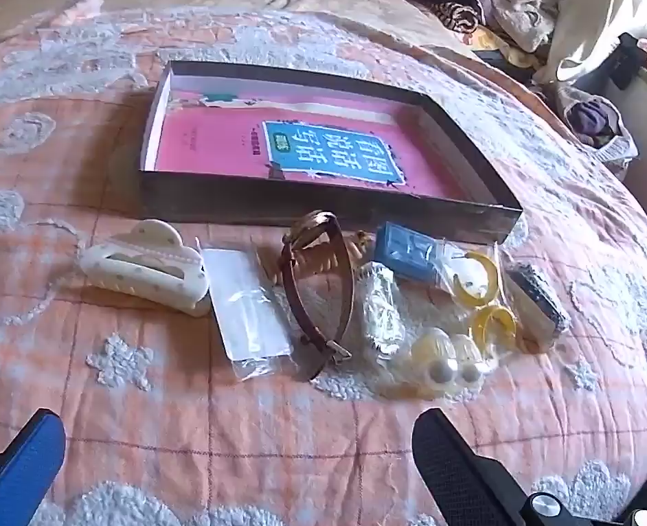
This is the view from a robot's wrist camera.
i need the depth for the spot at x=108, y=478
Tell me briefly.
Its depth is about 6.4 inches.

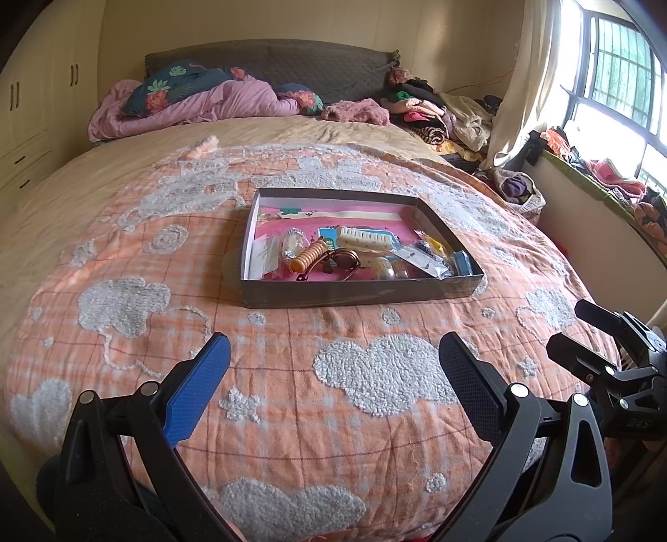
i need the depth for the spot at x=389, y=169
Tell me briefly.
Its depth is about 28.2 inches.

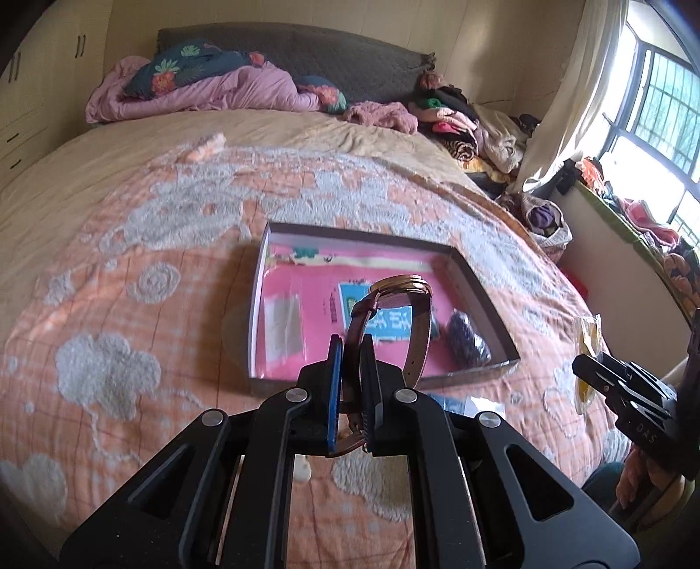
i need the depth for the spot at x=467, y=409
Tell me briefly.
Its depth is about 9.5 inches.

